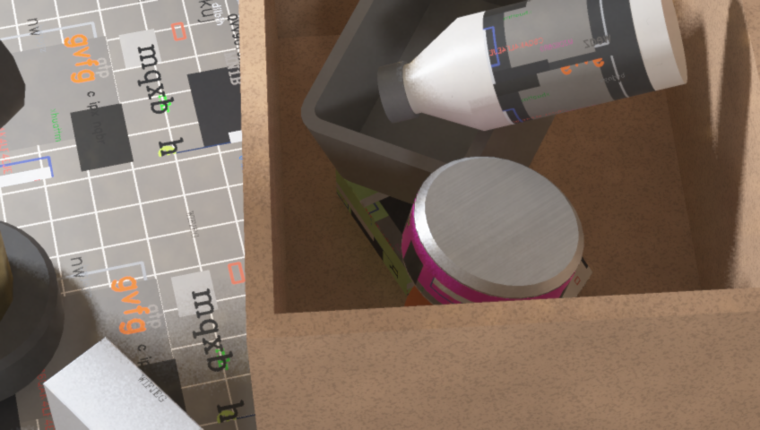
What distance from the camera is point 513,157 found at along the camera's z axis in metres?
1.115

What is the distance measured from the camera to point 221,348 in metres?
1.178

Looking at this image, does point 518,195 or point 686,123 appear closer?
point 518,195

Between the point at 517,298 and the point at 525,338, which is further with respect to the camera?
the point at 517,298

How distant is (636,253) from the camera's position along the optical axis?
47.60 inches

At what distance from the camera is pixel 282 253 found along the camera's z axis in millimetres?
1140

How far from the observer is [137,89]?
1293 mm

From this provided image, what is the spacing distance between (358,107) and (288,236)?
0.327 ft

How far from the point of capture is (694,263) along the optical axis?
1204 mm

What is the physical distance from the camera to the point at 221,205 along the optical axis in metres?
1.238

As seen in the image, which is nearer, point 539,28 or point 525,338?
point 525,338

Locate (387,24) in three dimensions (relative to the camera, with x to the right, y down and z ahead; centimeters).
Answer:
(0.4, -10.6, 116.4)

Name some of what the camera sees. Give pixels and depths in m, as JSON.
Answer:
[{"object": "can", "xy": [490, 235], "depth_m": 1.003}]

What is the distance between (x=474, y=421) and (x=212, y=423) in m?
0.214

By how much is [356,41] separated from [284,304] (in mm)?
148

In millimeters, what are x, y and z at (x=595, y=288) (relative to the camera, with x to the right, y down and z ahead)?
(123, 42, 1195)

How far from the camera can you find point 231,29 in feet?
4.335

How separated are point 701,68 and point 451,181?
0.207 m
